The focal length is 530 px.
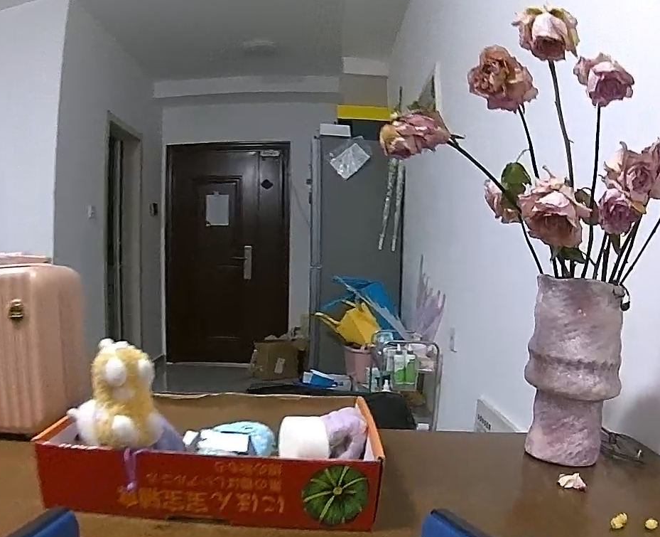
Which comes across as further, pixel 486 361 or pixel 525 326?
pixel 486 361

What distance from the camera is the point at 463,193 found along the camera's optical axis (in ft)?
6.456

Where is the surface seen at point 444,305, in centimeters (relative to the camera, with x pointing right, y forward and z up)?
(48.5, 221.4, -14.3)

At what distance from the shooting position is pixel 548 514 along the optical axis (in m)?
0.474

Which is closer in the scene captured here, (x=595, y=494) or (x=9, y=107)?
(x=595, y=494)

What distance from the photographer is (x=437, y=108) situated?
89.51 inches

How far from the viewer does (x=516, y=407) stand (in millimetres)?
1338

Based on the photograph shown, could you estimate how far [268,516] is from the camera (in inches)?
16.89

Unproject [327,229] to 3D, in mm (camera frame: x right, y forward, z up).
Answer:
(-14, 3243, 240)

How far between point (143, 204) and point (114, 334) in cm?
122.7

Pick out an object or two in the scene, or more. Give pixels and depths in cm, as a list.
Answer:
- yellow plush [123,393]: 43.0 cm
- red cardboard box [208,493]: 42.5 cm

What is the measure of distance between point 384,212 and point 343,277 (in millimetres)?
482

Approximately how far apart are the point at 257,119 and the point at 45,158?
255.6 centimetres

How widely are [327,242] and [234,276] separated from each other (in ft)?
6.542

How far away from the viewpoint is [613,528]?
43.6 centimetres

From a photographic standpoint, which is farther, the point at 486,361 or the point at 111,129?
the point at 111,129

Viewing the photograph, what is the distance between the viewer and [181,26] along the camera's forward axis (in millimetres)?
3510

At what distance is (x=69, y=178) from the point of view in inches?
115.03
